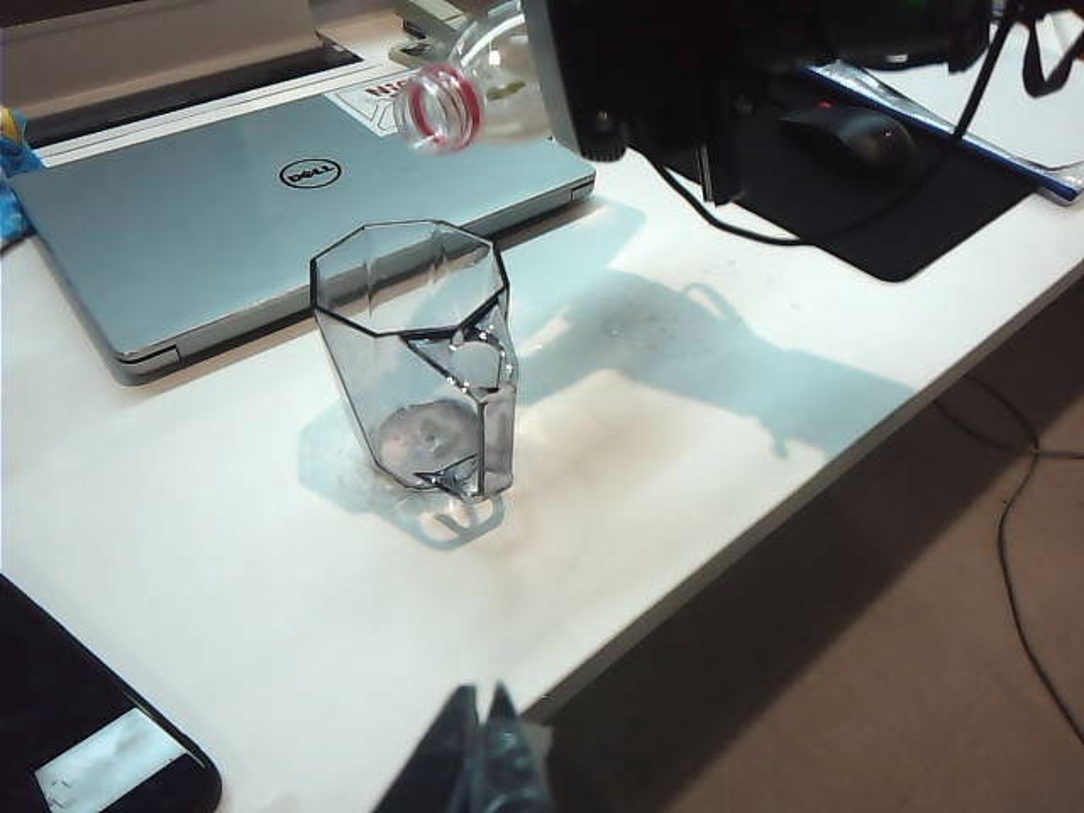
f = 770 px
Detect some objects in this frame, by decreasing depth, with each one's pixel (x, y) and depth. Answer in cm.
black computer mouse: [869, 139]; 56.0 cm
black mouse pad: [803, 190]; 55.6 cm
silver Dell laptop: [175, 249]; 45.2 cm
clear plastic cup: [410, 317]; 35.4 cm
black tablet: [75, 737]; 26.7 cm

